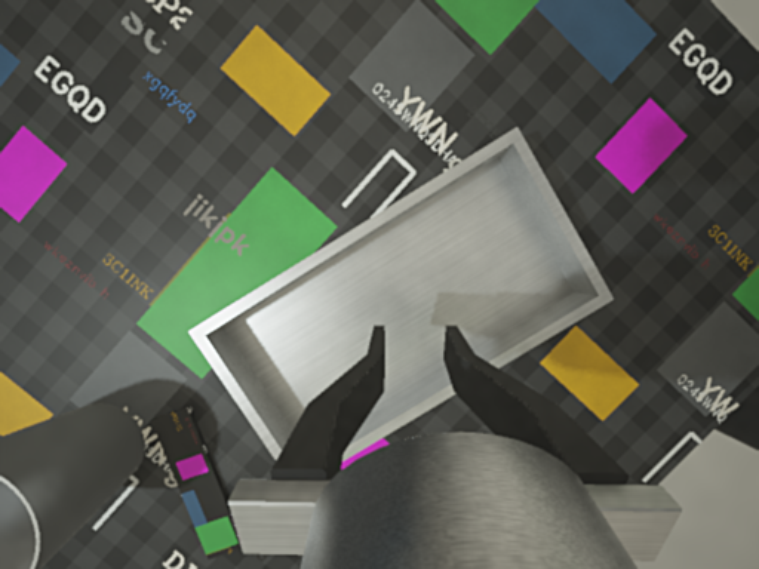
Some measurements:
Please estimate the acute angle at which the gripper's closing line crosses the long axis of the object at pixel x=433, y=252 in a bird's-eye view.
about 32°
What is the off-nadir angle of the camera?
about 4°
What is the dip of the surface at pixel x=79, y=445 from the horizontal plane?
about 84°
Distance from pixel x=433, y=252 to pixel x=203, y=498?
about 23.9 centimetres
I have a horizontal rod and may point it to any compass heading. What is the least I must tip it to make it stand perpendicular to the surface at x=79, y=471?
about 5°
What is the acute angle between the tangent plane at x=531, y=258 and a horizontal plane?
about 0°
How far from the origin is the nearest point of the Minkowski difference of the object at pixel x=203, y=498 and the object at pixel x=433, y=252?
about 4.9 centimetres
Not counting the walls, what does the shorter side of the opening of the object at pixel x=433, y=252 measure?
about 10.4 centimetres
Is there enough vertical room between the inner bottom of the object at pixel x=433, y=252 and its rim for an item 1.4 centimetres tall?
yes
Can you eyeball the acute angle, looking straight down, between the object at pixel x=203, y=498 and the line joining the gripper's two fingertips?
about 71°
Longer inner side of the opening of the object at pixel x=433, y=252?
about 21.4 centimetres
